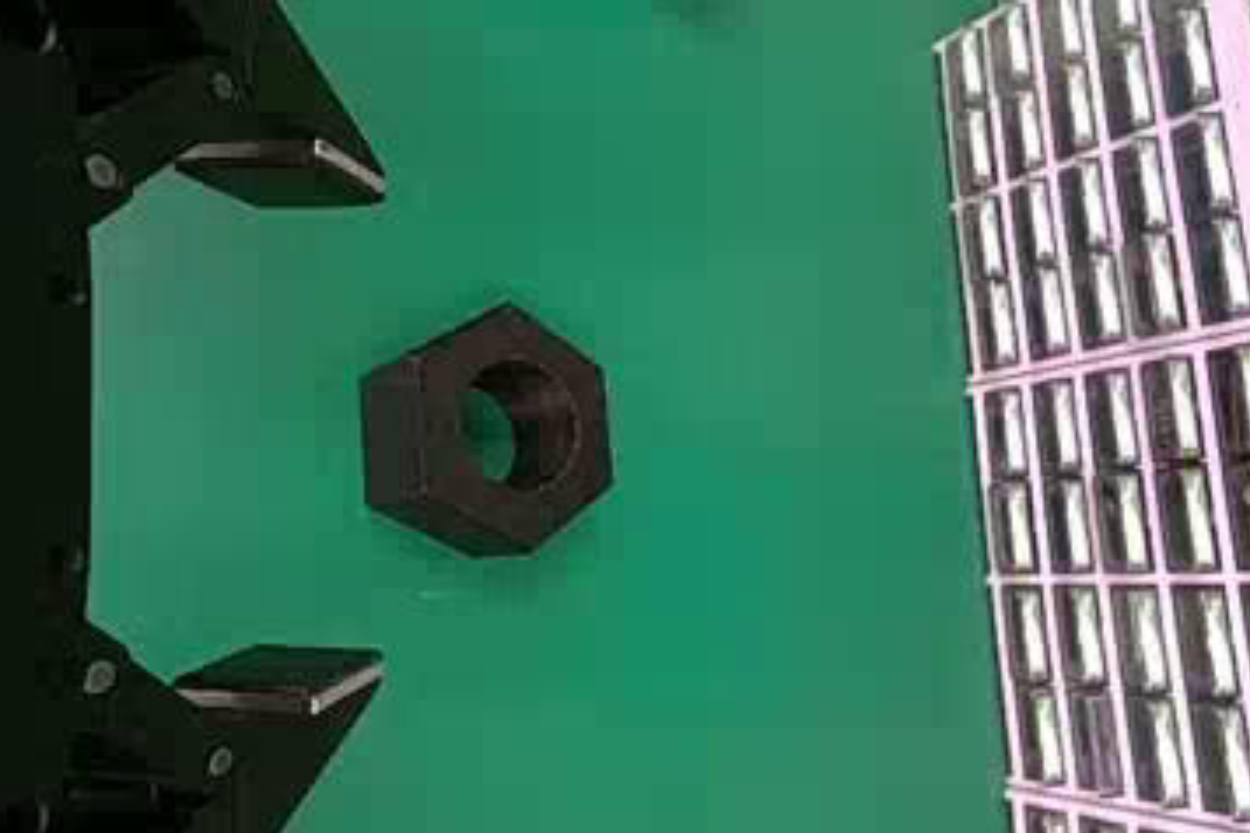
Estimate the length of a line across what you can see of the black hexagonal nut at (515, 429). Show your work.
Actual size ≈ 9.2 cm
Endpoints: (367, 436), (608, 426)
Size in pixels = √((608 - 367)² + (436 - 426)²) = 241 px
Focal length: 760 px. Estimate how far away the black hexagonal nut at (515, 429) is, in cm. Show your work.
Depth = focal length · actual size / size in pixels = 760 · 9.2 / 241 = 29.0 cm
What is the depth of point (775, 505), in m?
0.463
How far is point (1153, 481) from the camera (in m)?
0.544
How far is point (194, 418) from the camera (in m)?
0.260
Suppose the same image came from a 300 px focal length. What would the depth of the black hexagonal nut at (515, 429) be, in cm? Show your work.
Depth = focal length · actual size / size in pixels = 300 · 9.2 / 241 = 11.5 cm
